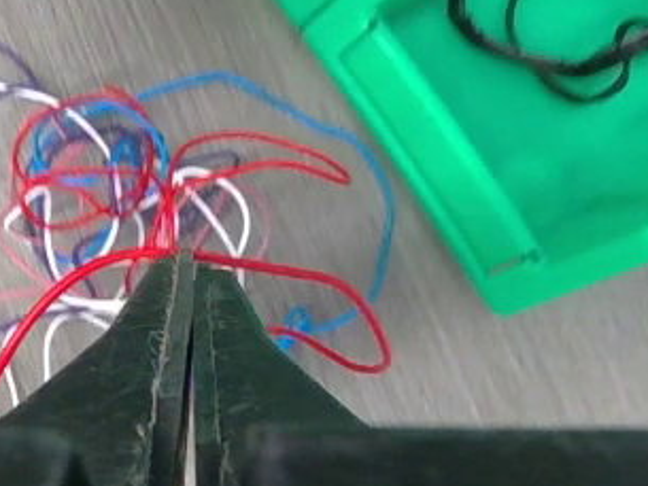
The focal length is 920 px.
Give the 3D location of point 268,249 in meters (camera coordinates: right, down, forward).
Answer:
(-0.022, 0.002, 0.349)

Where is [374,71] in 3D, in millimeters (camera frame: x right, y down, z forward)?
(16, -58, 310)

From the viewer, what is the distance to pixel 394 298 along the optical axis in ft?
1.161

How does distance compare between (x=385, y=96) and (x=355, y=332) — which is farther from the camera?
(x=355, y=332)

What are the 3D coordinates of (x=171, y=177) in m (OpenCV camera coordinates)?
(-0.058, -0.025, 0.342)

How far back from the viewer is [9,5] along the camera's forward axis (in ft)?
1.119

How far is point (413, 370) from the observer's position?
35.4 cm

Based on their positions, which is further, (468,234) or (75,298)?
(75,298)

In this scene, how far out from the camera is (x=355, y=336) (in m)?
0.352

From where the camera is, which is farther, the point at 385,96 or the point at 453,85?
the point at 453,85

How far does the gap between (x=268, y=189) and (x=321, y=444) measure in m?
0.316

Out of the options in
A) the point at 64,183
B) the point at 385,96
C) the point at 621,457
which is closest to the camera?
the point at 621,457

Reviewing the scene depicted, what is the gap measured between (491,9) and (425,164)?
0.256ft

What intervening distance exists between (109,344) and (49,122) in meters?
0.256

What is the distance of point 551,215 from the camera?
1.159 feet

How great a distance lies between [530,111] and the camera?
0.355 metres

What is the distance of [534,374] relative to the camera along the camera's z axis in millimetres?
358

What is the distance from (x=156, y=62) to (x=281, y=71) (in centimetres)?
4.8

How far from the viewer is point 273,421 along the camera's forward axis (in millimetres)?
86

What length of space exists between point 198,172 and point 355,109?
0.065m

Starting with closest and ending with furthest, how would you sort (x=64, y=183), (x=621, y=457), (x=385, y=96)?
(x=621, y=457) < (x=385, y=96) < (x=64, y=183)

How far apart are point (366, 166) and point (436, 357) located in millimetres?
76

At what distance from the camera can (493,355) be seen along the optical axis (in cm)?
35.7
